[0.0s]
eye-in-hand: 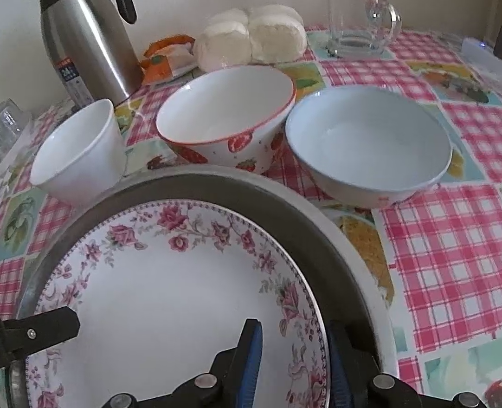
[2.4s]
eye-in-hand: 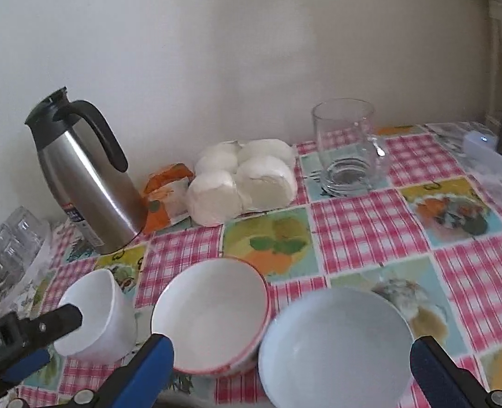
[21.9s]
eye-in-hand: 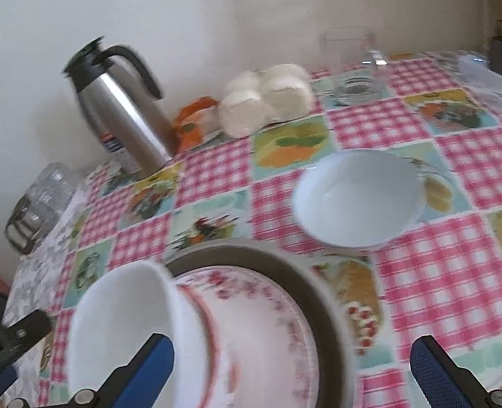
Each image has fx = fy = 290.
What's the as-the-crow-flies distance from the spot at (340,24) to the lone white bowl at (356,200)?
Around 0.454 m.
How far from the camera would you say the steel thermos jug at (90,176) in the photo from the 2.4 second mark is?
0.380 m.
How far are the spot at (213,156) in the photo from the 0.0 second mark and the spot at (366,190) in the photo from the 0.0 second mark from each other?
About 0.103 m apart.
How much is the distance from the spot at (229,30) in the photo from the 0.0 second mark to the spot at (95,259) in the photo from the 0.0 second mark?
approx 0.306 m
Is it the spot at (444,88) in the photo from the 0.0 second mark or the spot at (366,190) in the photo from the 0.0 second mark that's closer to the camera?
The spot at (366,190) in the photo from the 0.0 second mark is nearer the lens.
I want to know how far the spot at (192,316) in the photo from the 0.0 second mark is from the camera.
Estimated at 0.149 m.
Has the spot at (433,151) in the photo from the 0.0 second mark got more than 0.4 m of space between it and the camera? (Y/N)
N
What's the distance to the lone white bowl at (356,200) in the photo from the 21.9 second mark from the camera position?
Roughly 0.256 m.
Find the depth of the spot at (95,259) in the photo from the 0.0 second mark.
Roughly 0.163 m from the viewpoint.
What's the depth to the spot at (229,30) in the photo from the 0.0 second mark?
Maybe 0.318 m.
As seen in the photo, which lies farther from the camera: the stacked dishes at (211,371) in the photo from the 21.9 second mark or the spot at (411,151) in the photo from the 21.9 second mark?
It's the spot at (411,151) in the photo from the 21.9 second mark.
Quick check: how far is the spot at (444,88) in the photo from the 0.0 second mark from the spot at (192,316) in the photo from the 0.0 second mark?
Roughly 0.370 m.
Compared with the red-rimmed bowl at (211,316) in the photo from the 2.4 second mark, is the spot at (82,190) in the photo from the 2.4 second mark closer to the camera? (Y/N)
N
